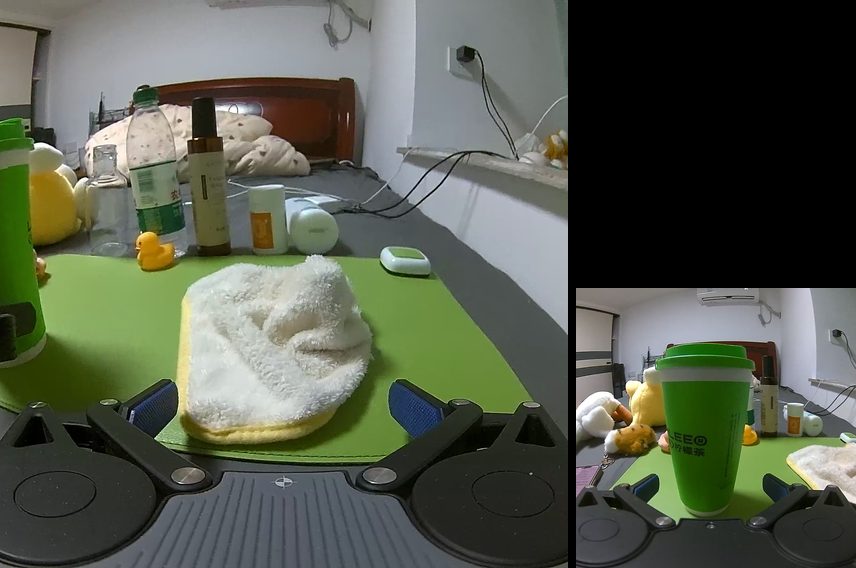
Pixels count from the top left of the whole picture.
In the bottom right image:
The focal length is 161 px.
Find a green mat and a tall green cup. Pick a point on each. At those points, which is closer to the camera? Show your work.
Green mat: pixel (762, 460), depth: about 27.5 cm
Tall green cup: pixel (706, 426), depth: about 11.6 cm
Comparison: 11.6 < 27.5
Closer to the camera: tall green cup
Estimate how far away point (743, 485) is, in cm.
21.3
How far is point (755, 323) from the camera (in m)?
1.663
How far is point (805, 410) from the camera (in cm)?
60.7
